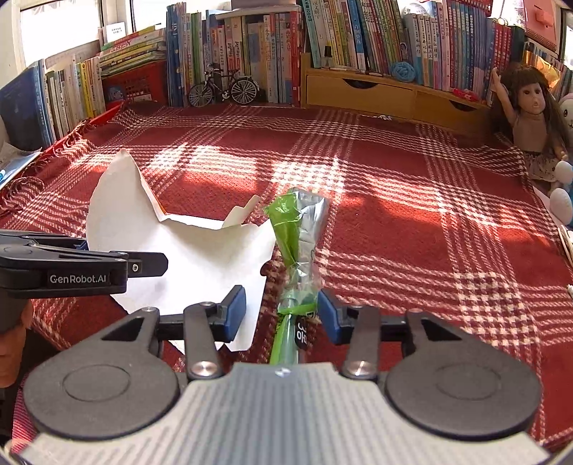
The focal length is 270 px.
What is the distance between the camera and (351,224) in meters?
0.253

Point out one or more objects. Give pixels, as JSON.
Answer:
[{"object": "cardboard", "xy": [172, 246]}]

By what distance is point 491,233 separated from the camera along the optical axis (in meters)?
0.241

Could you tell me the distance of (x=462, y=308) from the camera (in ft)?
0.578

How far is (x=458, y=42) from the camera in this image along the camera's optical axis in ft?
1.253

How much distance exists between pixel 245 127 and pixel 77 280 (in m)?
0.405

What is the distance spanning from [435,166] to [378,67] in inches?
12.98

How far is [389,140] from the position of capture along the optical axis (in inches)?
16.17

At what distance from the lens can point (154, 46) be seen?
506 millimetres

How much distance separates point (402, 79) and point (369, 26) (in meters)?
0.157

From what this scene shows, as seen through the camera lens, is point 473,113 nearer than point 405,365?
No

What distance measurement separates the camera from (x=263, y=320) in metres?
0.172

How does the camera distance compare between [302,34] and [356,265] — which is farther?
[302,34]

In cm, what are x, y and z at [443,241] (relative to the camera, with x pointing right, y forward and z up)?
(16.0, 23.4, -1.3)

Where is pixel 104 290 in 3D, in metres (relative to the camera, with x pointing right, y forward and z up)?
(-0.097, 0.118, -0.033)

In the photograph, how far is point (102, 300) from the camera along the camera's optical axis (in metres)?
0.185

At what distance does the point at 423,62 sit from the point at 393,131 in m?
0.202

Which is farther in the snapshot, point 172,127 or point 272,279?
point 172,127
